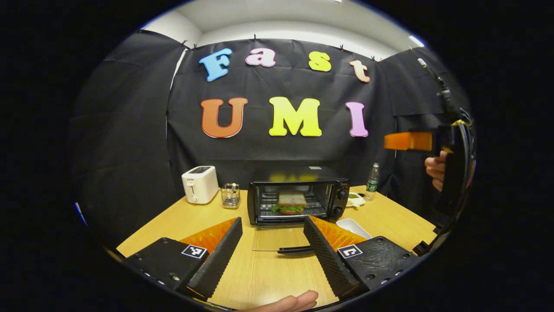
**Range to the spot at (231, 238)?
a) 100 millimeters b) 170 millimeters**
a

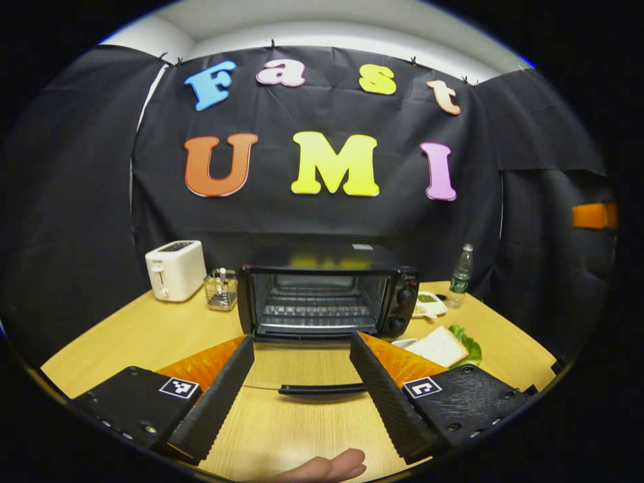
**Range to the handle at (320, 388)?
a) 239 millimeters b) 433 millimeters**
a

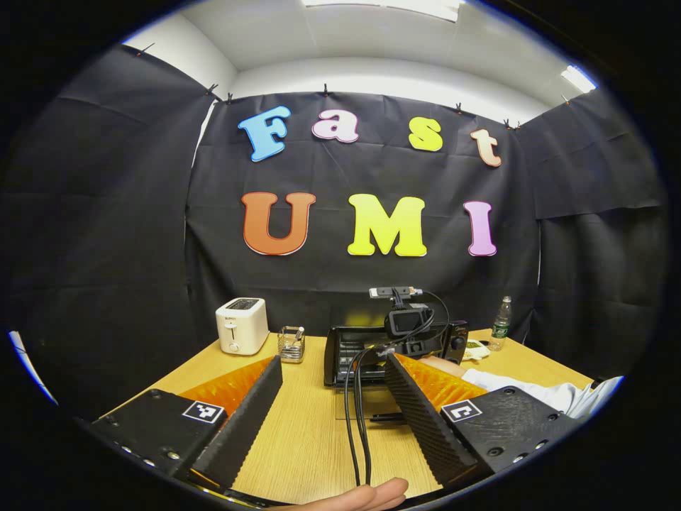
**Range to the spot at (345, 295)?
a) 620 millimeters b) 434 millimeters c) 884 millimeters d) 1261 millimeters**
c

